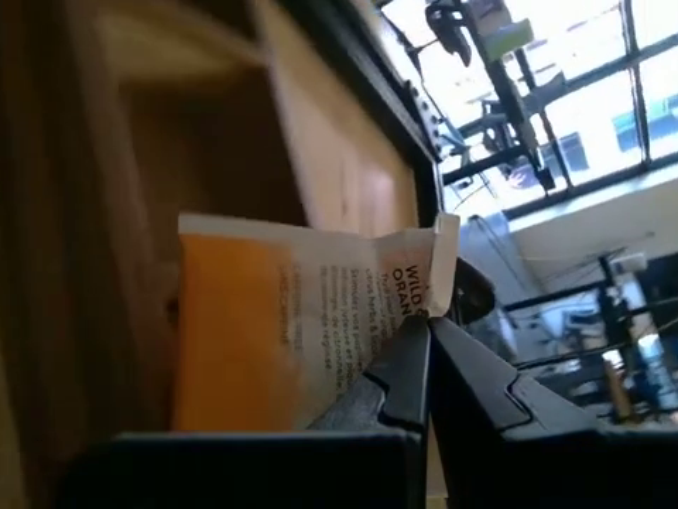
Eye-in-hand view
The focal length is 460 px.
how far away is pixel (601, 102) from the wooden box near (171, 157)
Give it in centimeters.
447.2 cm

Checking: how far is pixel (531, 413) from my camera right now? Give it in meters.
0.059 m

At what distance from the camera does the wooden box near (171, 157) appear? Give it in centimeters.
16.3 cm

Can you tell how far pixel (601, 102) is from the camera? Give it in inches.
148.2 in

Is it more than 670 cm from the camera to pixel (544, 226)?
No

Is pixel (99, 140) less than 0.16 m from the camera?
Yes

